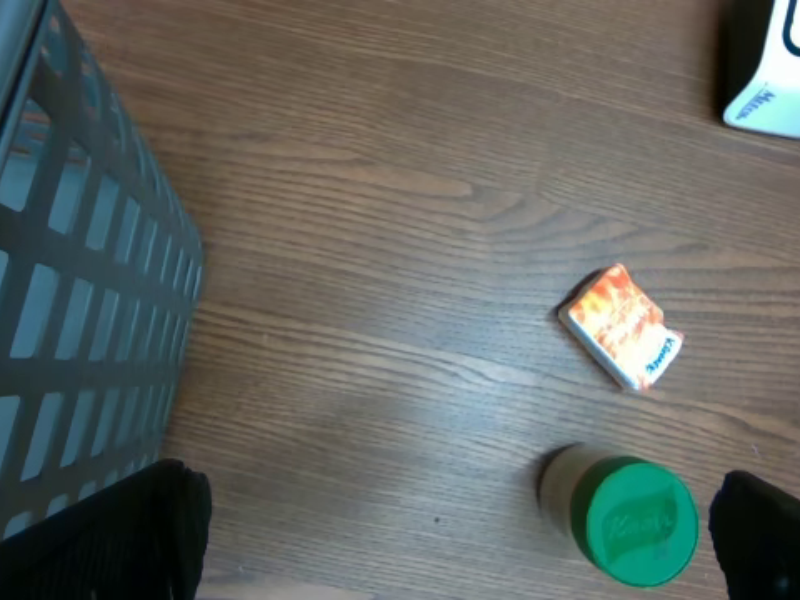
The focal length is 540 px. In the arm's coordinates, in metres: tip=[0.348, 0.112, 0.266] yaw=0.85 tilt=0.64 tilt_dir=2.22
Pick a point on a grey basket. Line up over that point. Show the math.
Grey basket: at (60, 255)
Spot straight below the gripper: (390, 417)
Error right in the image ≈ -0.106 m
Error up in the image ≈ 0.055 m
Image right, in the arm's axes = (cos(yaw), sin(yaw)) = (cos(0.85), sin(0.85)) = (0.660, 0.751)
Image up, in the arm's axes = (-sin(yaw), cos(yaw)) = (-0.751, 0.660)
Move = error right × image right + error up × image up = -0.106 × (0.660, 0.751) + 0.055 × (-0.751, 0.660) = (-0.111, -0.043) m
Target = tip + move = (0.348, 0.112) + (-0.111, -0.043) = (0.237, 0.069) m
Length of the move = √((-0.111)² + (-0.043)²) = 0.119 m
Lined up before moving (within 0.02 m)? 0.119 ≥ 0.02, so no
